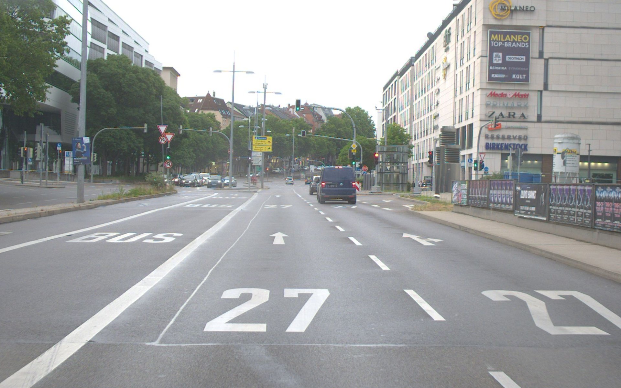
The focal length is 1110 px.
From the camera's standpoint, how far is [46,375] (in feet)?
27.3

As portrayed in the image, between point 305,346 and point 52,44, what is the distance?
71558mm

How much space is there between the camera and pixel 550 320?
12.0m

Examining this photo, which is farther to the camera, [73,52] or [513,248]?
[73,52]

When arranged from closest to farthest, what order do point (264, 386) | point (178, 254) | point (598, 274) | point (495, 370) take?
point (264, 386)
point (495, 370)
point (598, 274)
point (178, 254)

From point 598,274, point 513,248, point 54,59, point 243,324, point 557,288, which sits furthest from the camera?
point 54,59

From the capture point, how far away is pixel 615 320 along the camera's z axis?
1205 cm

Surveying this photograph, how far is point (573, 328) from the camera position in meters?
11.3

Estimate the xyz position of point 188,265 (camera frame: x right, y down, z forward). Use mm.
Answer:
(-1933, 1204, 17783)

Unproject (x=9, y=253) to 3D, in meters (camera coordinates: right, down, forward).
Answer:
(-5.45, 1.14, 20.23)

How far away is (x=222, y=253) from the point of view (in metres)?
20.7

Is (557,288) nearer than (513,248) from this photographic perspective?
Yes

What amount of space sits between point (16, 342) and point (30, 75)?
68.6m

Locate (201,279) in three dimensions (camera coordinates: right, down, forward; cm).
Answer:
(-153, 127, 1592)

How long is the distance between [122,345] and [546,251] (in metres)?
12.9

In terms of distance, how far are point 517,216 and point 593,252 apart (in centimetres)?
1116

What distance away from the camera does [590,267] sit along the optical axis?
59.2 ft

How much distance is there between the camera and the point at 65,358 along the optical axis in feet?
29.7

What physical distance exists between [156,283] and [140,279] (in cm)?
53

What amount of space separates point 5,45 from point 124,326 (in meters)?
53.9

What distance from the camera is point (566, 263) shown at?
1953 cm

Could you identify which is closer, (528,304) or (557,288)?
(528,304)

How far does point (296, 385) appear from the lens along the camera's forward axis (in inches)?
319
